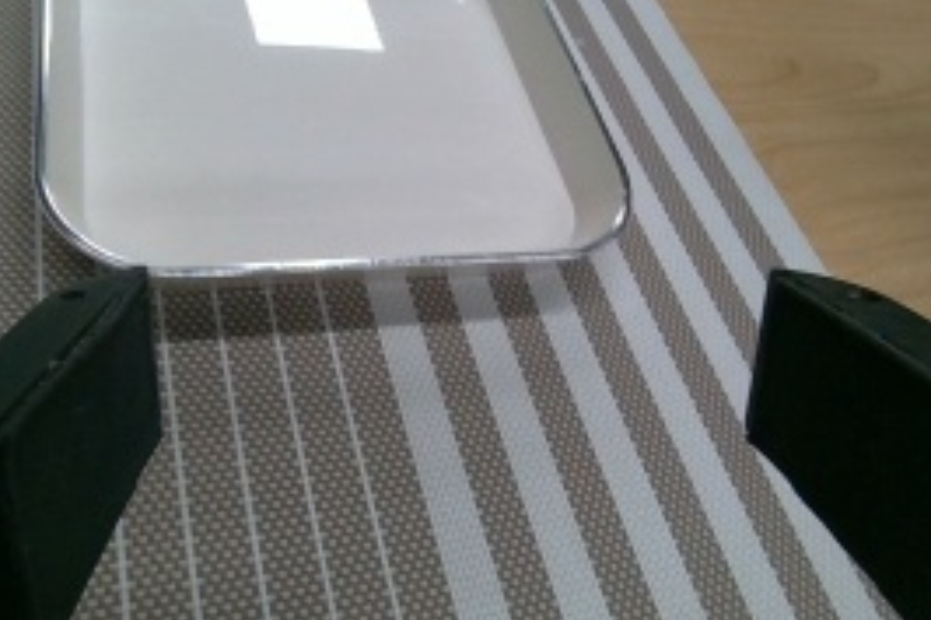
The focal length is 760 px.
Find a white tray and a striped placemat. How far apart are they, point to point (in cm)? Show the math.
White tray: pixel (320, 113), depth ~ 22.2 cm
Striped placemat: pixel (456, 499), depth ~ 16.8 cm
Difference in the image plane ~ 10.2 cm
Depth difference = 22.2 - 16.8 = 5.4 cm
Straight-line distance = sqrt(difference in the image plane**2 + depth difference**2) = sqrt(10.2**2 + 5.4**2) = 11.5 cm
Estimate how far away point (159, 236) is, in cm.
18.6
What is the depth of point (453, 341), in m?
0.191
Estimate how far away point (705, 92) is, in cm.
27.4
